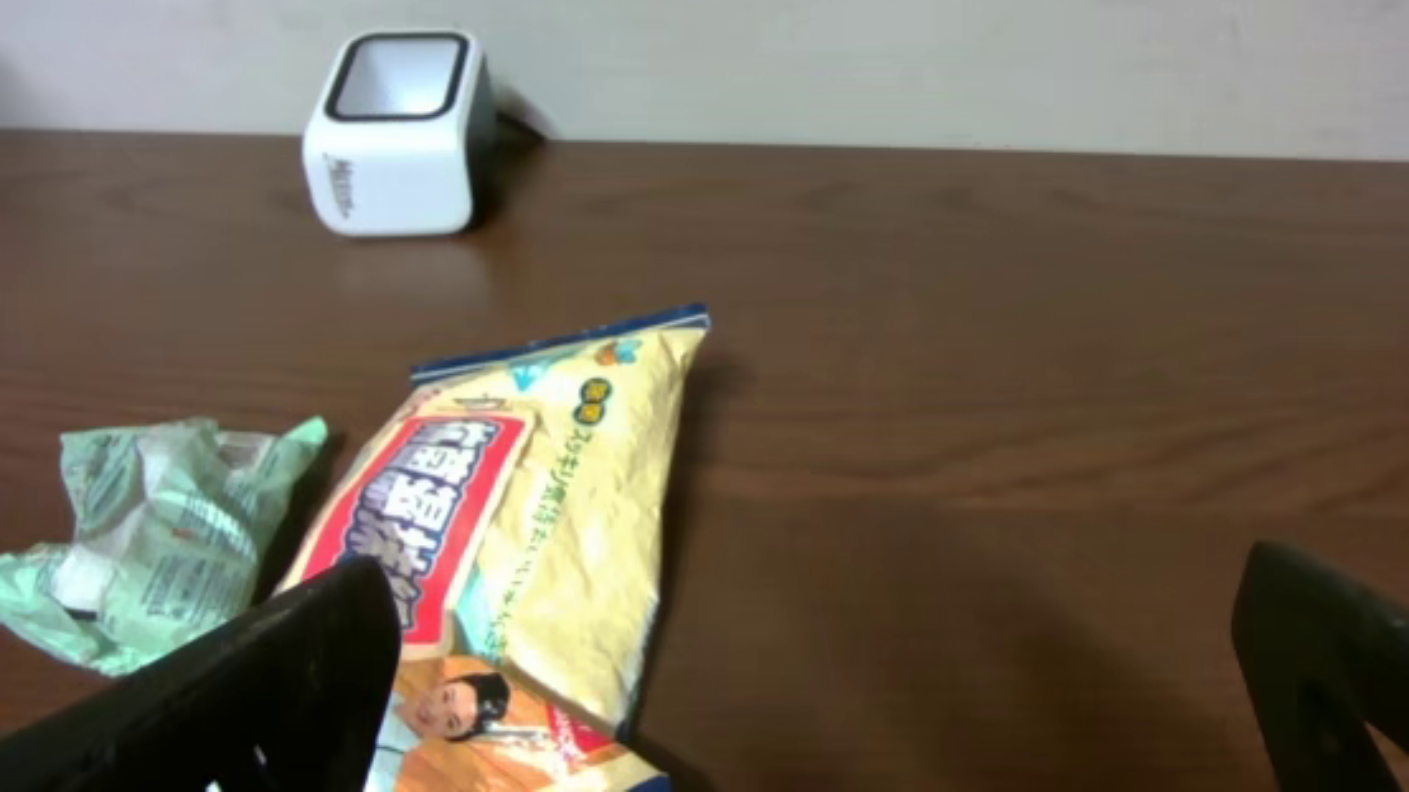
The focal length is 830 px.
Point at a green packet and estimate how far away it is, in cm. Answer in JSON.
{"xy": [181, 486], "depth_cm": 25.8}
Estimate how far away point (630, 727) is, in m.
0.234
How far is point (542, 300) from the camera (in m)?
0.418
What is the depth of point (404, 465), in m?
0.248
